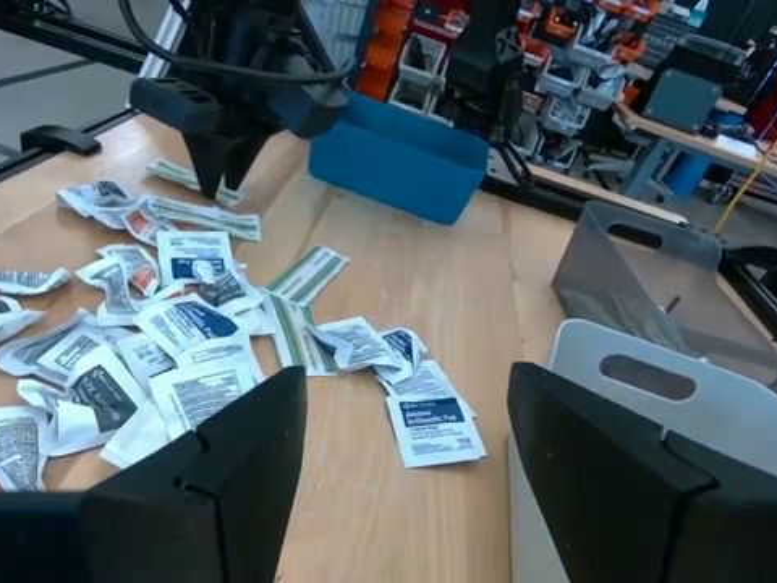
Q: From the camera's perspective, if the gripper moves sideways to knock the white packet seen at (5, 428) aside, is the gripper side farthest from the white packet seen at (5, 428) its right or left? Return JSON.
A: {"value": "right"}
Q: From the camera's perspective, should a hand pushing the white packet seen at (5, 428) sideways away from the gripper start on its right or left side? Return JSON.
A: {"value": "right"}
